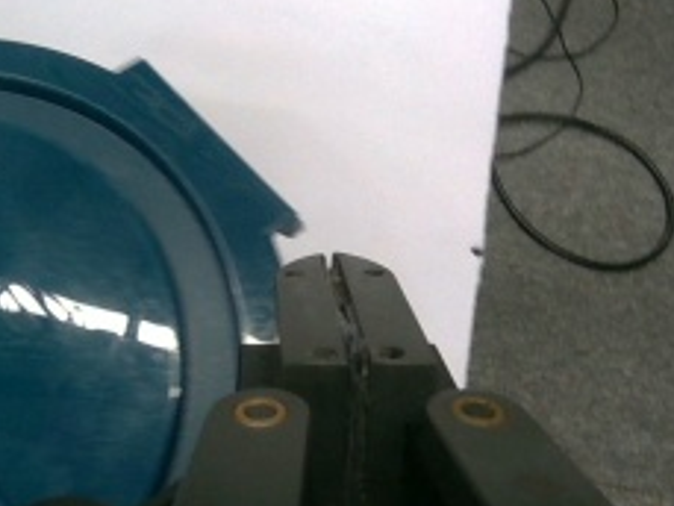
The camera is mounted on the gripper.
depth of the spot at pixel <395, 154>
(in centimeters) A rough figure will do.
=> Estimated at 22 cm.
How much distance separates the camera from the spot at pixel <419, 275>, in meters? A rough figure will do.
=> Estimated at 0.20 m.
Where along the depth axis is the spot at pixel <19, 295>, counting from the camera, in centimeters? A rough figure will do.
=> I'd estimate 16 cm.
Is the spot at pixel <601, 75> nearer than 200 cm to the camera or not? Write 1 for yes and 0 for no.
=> 1
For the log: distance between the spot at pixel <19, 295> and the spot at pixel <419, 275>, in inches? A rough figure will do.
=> My estimate is 5 in.
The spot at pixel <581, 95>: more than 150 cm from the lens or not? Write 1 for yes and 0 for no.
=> 0
